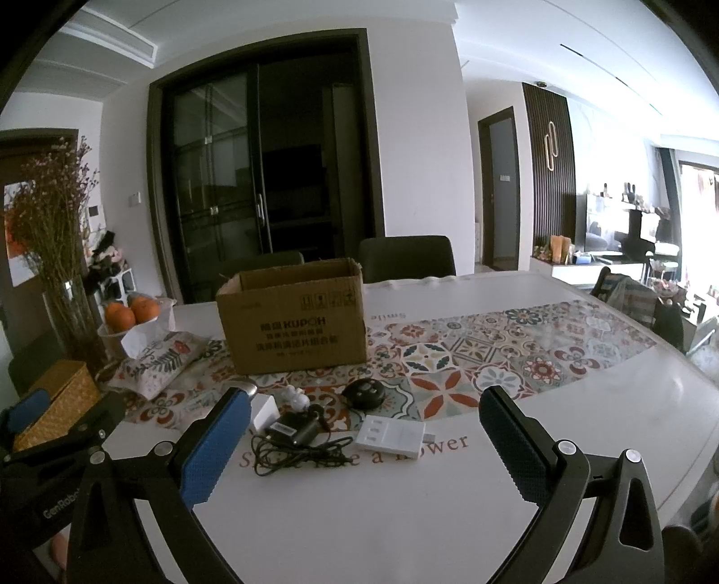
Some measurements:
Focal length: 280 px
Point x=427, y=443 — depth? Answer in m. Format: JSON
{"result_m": 0.29}
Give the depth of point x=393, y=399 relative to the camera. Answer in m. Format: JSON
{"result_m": 0.37}
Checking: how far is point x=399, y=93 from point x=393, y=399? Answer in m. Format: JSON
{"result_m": 1.70}
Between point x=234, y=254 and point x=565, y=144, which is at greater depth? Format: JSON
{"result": "point x=565, y=144"}
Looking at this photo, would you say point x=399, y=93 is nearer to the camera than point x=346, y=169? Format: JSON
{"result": true}
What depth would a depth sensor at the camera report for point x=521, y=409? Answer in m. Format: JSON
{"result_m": 0.32}
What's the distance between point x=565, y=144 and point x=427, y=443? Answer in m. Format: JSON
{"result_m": 3.37}
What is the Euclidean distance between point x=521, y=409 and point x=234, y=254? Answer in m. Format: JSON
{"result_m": 1.85}
